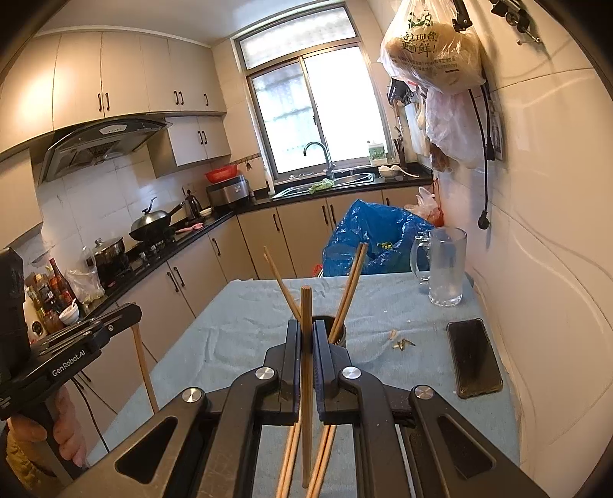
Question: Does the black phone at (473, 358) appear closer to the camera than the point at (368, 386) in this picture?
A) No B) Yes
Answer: A) No

